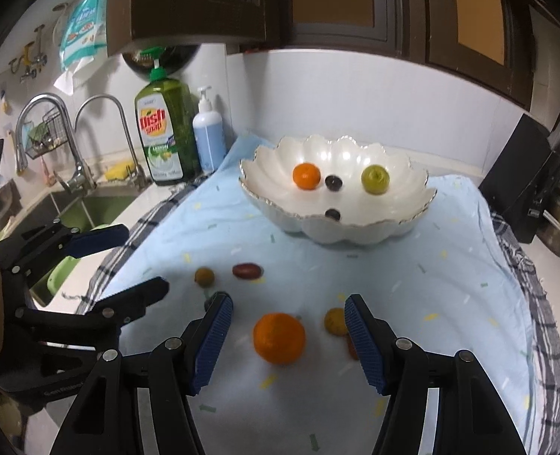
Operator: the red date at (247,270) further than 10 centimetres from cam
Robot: yep
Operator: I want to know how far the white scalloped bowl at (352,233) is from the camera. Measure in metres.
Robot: 0.225 metres
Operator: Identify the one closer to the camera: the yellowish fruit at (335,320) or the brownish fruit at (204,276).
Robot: the yellowish fruit
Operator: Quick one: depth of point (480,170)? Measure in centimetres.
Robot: 37.7 centimetres
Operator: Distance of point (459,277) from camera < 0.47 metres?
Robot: yep
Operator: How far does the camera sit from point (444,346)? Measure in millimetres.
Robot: 159 millimetres
